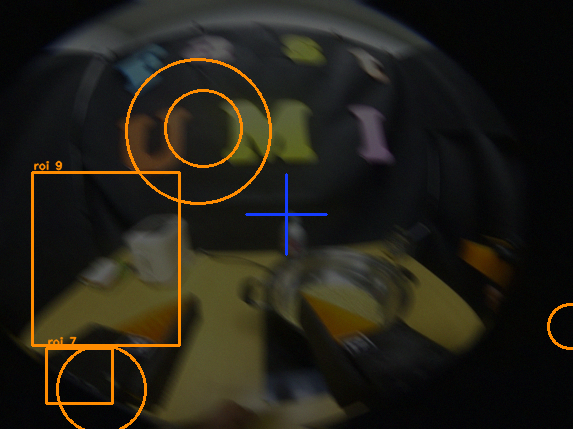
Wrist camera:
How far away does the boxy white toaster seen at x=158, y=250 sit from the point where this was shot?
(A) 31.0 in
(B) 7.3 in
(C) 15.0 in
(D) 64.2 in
C
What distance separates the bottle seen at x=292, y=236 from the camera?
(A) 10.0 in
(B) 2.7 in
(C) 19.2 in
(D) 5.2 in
C
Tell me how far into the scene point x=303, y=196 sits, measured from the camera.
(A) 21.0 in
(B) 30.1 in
B
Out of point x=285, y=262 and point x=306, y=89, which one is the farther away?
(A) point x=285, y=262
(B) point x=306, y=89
B
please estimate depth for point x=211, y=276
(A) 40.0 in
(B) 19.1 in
B
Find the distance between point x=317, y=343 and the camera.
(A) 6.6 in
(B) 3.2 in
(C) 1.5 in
B
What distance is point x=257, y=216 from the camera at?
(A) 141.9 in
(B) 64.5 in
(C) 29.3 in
C
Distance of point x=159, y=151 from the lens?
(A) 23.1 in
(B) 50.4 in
A
